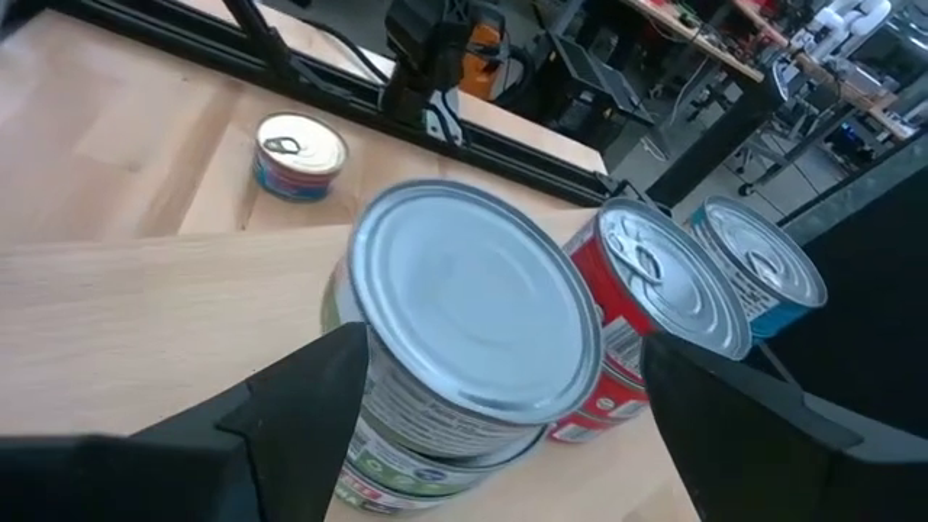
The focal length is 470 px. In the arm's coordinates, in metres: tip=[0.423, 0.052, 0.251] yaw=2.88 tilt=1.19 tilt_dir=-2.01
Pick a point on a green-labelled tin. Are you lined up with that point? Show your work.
Green-labelled tin: at (413, 473)
Spot straight below the gripper: (480, 381)
Error right in the picture ~ -0.003 m
Error up in the picture ~ -0.009 m
Picture right, in the arm's axes = (cos(yaw), sin(yaw)) = (cos(2.88), sin(2.88)) = (-0.966, 0.259)
Picture up, in the arm's axes = (-sin(yaw), cos(yaw)) = (-0.259, -0.966)
Move = error right * picture right + error up * picture up = -0.003 * (-0.966, 0.259) + (-0.009) * (-0.259, -0.966) = (0.005, 0.008) m
Target = tip + move = (0.423, 0.052) + (0.005, 0.008) = (0.428, 0.060) m
Length of the move = sqrt(0.005**2 + 0.008**2) = 0.009 m
Lined up (within 0.02 m)? 0.009 < 0.02, so yes
